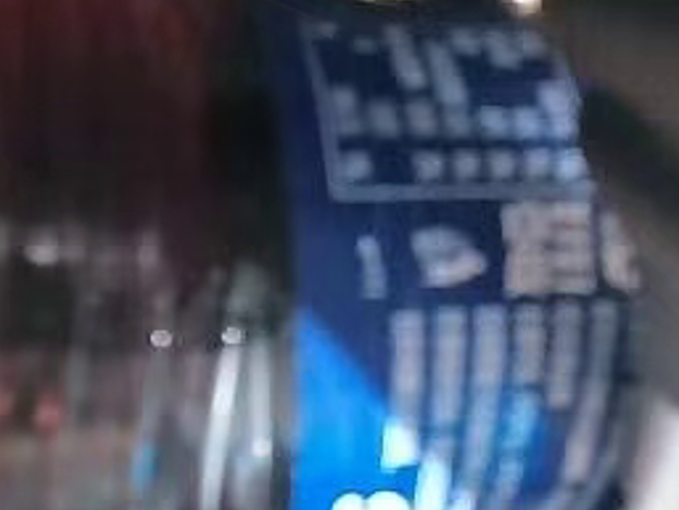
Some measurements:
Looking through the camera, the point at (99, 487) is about 0.069 m away.
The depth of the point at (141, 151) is 0.074 m.
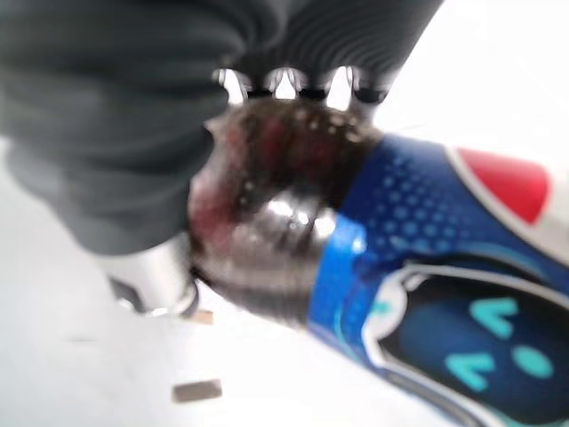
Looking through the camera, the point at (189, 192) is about 0.098 m away.
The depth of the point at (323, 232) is 0.082 m.
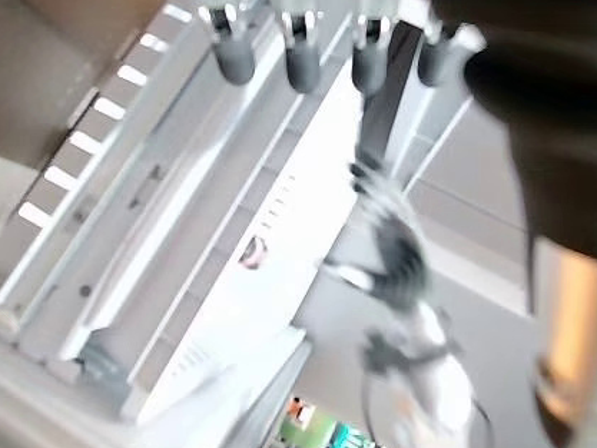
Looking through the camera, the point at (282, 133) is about 0.317 m away.
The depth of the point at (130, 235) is 0.302 m.
